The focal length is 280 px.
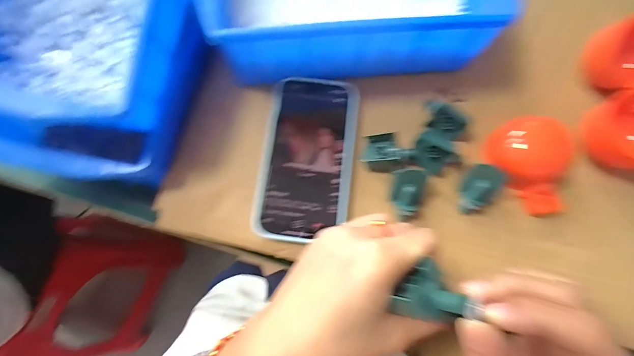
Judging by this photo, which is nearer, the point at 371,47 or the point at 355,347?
the point at 355,347

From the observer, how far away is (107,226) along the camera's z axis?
2.814 ft

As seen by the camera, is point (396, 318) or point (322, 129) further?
point (322, 129)

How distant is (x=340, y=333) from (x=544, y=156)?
226 mm

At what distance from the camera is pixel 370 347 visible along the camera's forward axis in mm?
145

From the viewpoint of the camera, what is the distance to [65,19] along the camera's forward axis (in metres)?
0.254

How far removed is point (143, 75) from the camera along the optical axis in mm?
231

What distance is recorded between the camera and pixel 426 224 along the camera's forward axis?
0.247m

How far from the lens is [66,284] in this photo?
58.6cm

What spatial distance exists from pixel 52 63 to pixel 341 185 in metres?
0.272

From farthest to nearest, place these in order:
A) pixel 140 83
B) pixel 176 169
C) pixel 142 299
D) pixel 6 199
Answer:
pixel 142 299 > pixel 6 199 > pixel 176 169 > pixel 140 83

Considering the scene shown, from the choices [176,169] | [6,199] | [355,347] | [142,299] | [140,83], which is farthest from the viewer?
[142,299]

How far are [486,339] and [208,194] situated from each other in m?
0.219

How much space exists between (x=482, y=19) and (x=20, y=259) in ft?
3.281

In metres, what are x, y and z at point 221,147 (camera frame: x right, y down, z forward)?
(-0.089, -0.029, 0.264)

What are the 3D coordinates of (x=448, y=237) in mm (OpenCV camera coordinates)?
(114, 52, 246)

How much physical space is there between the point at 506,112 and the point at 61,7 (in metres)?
0.414

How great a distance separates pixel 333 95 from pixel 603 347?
23.2 cm

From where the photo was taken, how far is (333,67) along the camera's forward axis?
10.45 inches

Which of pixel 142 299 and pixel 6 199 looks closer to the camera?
pixel 6 199

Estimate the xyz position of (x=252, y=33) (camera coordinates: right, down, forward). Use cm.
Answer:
(-4.9, -10.9, 21.4)

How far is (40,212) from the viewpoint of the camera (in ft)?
2.155

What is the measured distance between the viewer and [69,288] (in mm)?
596
